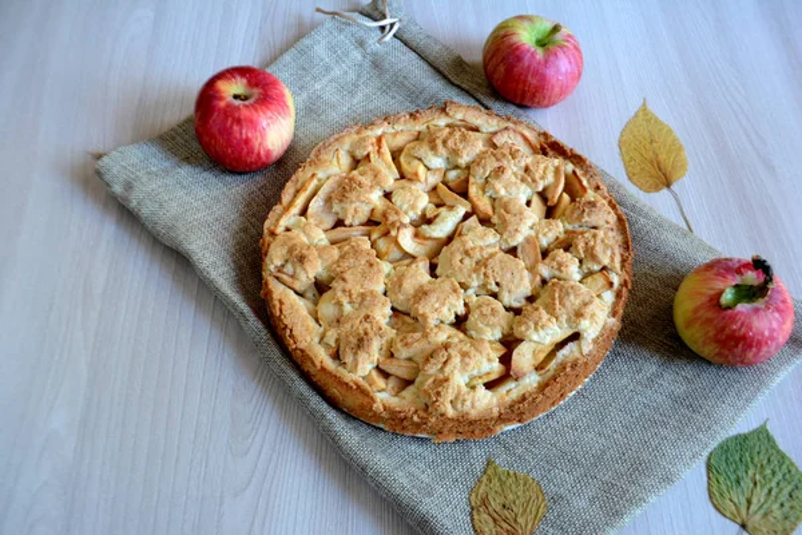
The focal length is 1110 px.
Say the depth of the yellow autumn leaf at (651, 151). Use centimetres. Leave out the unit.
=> 81.5
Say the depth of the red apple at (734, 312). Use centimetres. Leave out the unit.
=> 66.1
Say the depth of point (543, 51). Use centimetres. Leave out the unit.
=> 79.3
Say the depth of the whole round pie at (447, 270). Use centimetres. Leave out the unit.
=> 68.6
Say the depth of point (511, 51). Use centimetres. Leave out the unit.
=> 79.1
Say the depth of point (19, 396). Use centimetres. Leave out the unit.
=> 69.0
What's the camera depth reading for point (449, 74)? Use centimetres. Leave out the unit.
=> 83.0
